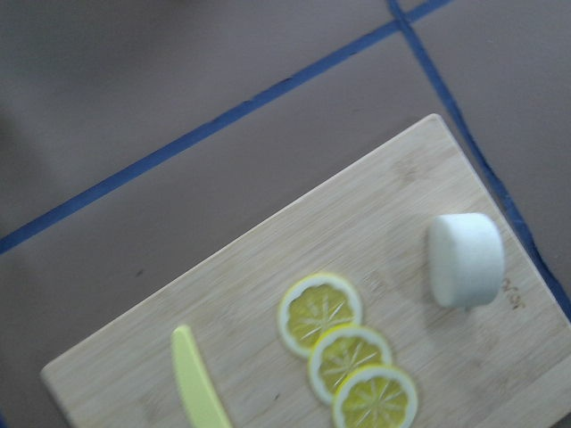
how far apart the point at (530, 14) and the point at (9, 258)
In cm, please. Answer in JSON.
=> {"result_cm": 44.3}
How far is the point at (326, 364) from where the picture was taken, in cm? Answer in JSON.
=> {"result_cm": 28.9}
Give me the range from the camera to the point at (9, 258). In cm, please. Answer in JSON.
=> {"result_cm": 29.9}
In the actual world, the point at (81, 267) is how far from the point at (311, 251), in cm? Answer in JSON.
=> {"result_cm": 16.7}
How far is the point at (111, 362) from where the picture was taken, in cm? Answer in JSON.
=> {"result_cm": 28.5}
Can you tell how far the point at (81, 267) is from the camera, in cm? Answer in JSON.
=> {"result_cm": 30.1}
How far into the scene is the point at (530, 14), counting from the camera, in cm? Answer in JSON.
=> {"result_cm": 33.2}
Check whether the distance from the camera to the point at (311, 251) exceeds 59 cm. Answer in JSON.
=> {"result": false}
